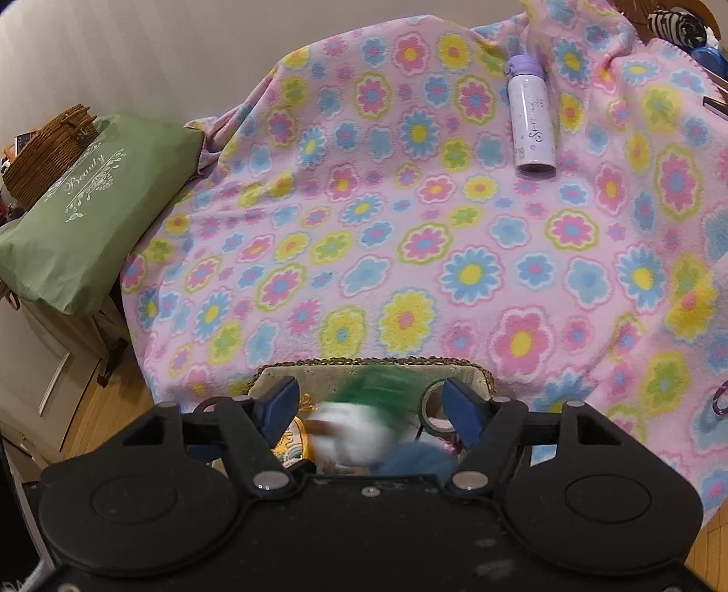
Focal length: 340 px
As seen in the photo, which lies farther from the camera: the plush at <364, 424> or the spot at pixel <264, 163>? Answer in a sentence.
Comparing the spot at pixel <264, 163> and the plush at <364, 424>, the more distant object is the spot at pixel <264, 163>.
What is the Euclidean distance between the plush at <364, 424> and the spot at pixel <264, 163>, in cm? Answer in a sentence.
Taking depth into account, the plush at <364, 424> and the spot at pixel <264, 163> are 52.7 cm apart.
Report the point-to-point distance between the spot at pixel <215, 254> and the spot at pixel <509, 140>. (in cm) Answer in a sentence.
From the spot at pixel <215, 254> to the spot at pixel <509, 140> it is 50.3 cm.
